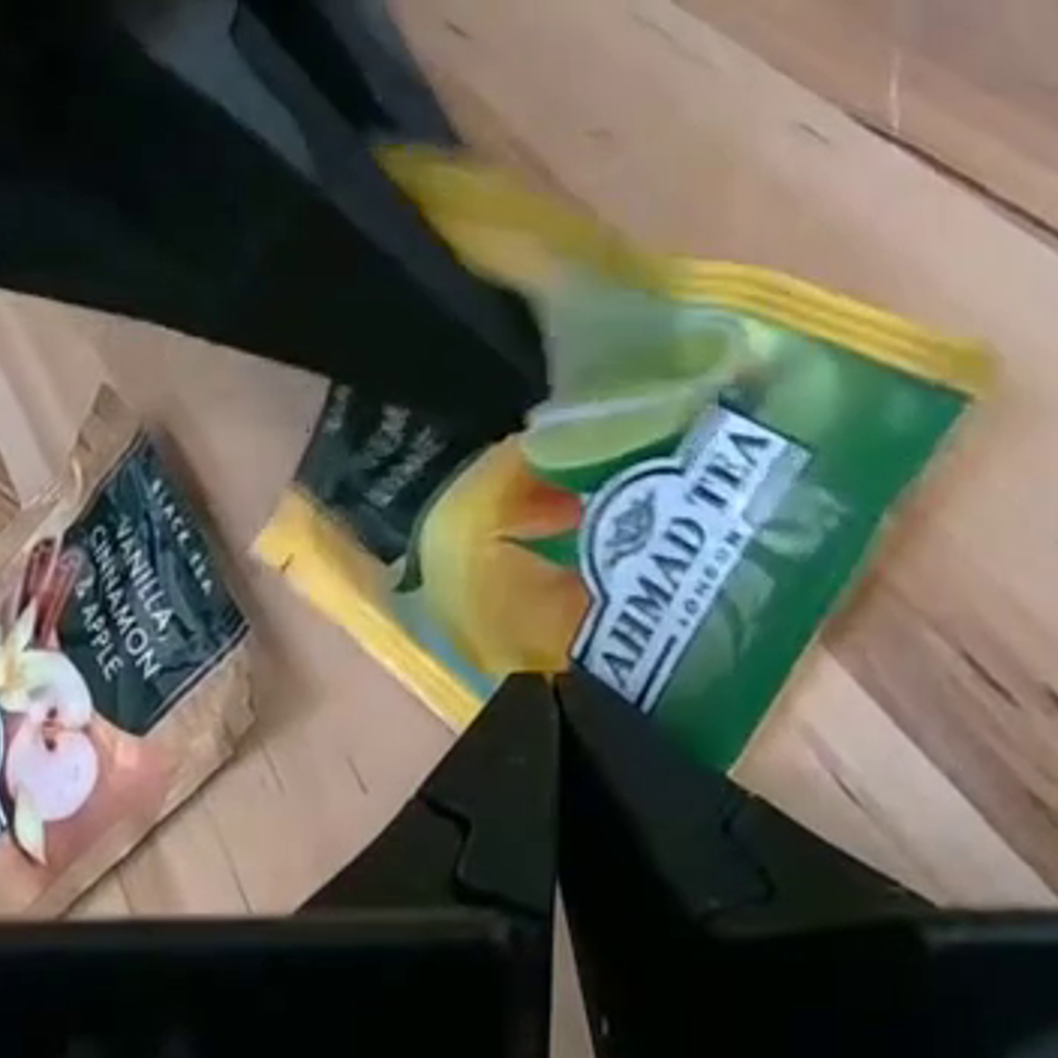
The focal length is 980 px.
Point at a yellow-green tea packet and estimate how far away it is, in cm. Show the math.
Location: (629, 545)
Endpoints: (541, 669), (689, 259)
Size in the image = √((689 - 541)² + (669 - 259)²) = 436 px
Actual size ≈ 4.4 cm
Distance = focal length · actual size / size in the image = 980 · 4.4 / 436 = 9.9 cm
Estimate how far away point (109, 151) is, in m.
0.097
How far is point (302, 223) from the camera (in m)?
0.105
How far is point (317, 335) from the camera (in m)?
0.111
